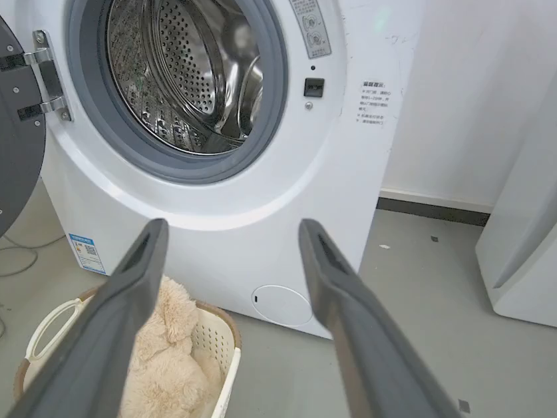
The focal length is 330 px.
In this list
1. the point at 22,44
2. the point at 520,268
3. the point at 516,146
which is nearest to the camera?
the point at 22,44

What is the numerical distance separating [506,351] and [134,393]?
67.4 cm

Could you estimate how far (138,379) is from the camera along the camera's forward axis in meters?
0.442

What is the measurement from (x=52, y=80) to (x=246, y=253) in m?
0.419

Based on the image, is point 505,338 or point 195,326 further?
point 505,338

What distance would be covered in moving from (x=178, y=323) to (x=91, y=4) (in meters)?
0.480

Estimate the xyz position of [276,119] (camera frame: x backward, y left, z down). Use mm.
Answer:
(-425, 4, -116)

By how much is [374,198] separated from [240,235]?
21.3 cm

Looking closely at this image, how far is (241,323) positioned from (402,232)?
0.532 m

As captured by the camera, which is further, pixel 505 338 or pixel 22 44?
pixel 505 338

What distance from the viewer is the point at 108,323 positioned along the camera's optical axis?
0.067m

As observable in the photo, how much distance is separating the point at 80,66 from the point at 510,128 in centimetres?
90.8

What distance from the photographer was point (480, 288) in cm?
80.0

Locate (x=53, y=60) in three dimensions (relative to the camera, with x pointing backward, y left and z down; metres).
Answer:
(-0.445, 0.342, -0.229)

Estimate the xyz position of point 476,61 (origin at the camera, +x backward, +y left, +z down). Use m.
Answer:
(-0.762, -0.423, -0.319)

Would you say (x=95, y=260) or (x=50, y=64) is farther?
(x=95, y=260)

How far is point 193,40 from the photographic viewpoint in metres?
0.735

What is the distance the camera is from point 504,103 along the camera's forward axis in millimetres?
798

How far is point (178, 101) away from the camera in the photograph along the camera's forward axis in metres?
0.749

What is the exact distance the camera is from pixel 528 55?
737 mm

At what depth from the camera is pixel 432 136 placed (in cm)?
87.2

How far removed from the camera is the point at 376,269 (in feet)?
2.727

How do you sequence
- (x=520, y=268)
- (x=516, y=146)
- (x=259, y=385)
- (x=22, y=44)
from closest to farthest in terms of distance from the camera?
(x=22, y=44)
(x=259, y=385)
(x=520, y=268)
(x=516, y=146)
